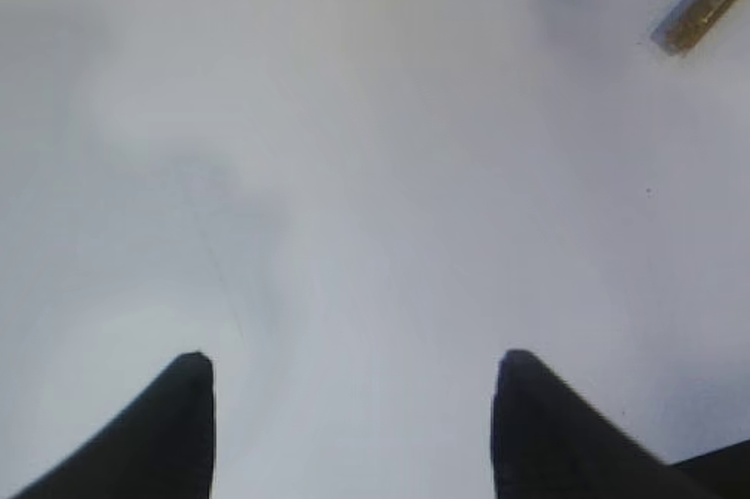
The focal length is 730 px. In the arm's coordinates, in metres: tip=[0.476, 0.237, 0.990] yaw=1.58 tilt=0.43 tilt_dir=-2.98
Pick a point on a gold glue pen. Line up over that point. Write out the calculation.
Gold glue pen: pixel (712, 0)
Where the gripper would land: (376, 302)
Error right in the picture ≈ 0.151 m
Error up in the picture ≈ 0.139 m
Picture right, in the arm's axes = (cos(yaw), sin(yaw)) = (cos(1.58), sin(1.58)) = (-0.009, 1.000)
Picture up, in the arm's axes = (-sin(yaw), cos(yaw)) = (-1.000, -0.009)
Move = error right × picture right + error up × picture up = 0.151 × (-0.009, 1.000) + 0.139 × (-1.000, -0.009) = (-0.140, 0.150) m
Target = tip + move = (0.476, 0.237) + (-0.140, 0.150) = (0.336, 0.387) m
Distance to move = √((-0.140)² + 0.150²) = 0.205 m
Lined up before the move (within 0.02 m)? 0.205 ≥ 0.02, so no
